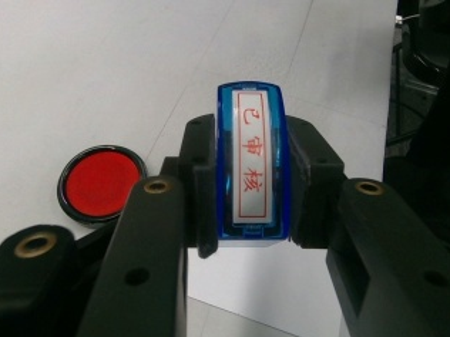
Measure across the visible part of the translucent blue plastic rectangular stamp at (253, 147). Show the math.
Actual span ≈ 5.6 cm
Edge pixels: (253, 81), (253, 243)
Apparent span = 243 − 81 = 162 px
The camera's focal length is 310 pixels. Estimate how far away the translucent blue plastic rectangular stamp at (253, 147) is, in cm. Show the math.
Depth = focal length × actual span ÷ apparent span = 310 × 5.6 ÷ 162 = 10.7 cm
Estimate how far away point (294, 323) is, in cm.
21.0
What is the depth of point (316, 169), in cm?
8.4
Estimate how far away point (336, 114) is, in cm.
30.4
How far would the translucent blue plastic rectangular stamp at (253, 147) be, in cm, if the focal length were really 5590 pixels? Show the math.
Depth = focal length × actual span ÷ apparent span = 5590 × 5.6 ÷ 162 = 193.2 cm
